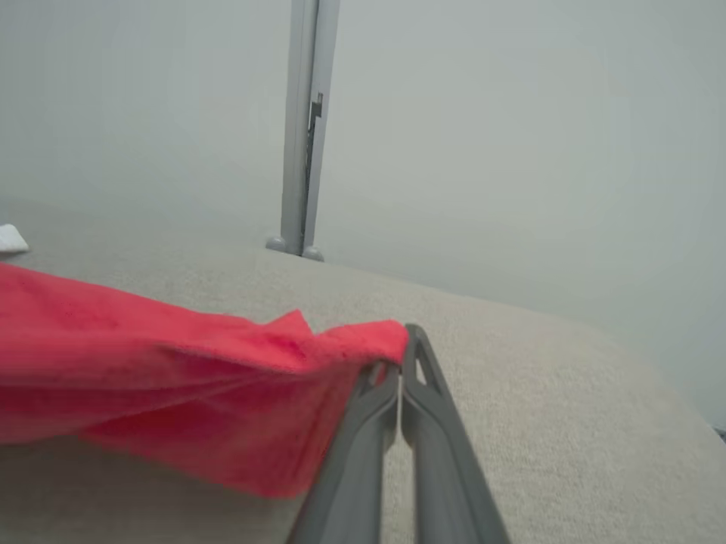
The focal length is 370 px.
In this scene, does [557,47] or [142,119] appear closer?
[557,47]

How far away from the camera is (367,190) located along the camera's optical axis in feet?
2.199

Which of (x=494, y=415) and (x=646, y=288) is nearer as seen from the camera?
(x=494, y=415)

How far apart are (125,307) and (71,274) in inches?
3.24

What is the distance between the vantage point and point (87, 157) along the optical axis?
735 millimetres

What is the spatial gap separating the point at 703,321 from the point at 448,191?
1.782ft

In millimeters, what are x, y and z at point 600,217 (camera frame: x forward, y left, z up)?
(607, -401, 92)

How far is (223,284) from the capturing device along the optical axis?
0.318 meters

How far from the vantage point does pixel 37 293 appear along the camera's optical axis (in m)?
0.248

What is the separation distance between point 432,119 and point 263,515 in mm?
585

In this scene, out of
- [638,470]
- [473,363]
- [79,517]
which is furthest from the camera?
[473,363]

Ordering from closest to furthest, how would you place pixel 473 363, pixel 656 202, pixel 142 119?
pixel 473 363
pixel 656 202
pixel 142 119

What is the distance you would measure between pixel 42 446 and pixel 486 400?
241mm

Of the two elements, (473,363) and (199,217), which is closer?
(473,363)

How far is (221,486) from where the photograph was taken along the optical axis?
16.2cm

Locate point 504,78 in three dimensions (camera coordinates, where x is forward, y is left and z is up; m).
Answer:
(0.558, -0.210, 0.286)

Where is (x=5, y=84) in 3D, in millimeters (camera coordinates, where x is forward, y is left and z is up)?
(697, 628, 331)

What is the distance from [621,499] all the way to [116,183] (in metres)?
0.882

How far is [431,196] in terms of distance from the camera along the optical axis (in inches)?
25.65

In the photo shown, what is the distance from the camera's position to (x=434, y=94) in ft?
1.924

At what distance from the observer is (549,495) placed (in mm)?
185

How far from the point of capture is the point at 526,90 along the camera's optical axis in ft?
1.829

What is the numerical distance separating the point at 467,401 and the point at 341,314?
0.123 m
